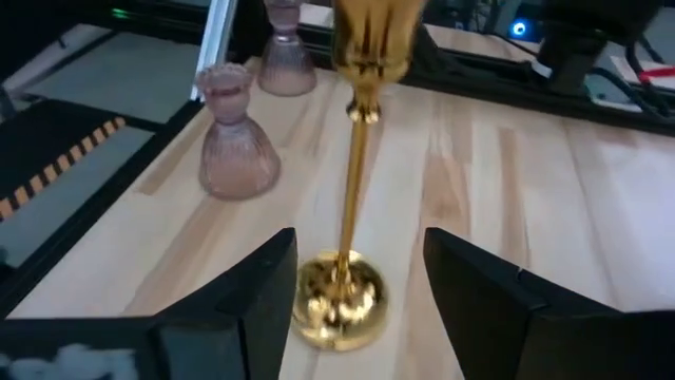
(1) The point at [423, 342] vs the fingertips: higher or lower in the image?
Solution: Lower.
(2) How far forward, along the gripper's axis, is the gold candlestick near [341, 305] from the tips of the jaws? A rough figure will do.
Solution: Approx. 8 cm.
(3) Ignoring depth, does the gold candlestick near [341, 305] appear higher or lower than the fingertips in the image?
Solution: Lower.
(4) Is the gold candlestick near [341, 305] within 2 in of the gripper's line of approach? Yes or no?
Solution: no
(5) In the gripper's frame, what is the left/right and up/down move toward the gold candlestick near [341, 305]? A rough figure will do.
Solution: Left 1 cm, down 9 cm.
